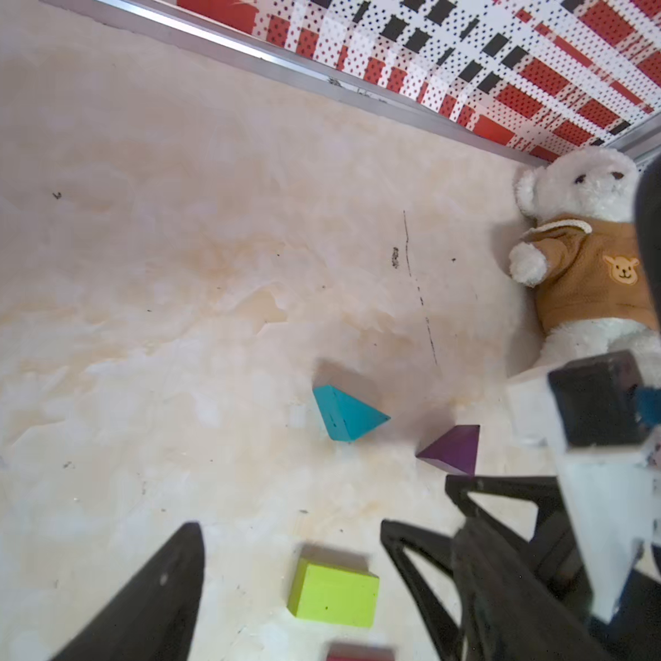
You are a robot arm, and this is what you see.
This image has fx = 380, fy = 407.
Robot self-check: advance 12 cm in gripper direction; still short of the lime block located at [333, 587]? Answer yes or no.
no
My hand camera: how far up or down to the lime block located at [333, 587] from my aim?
down 16.9 cm
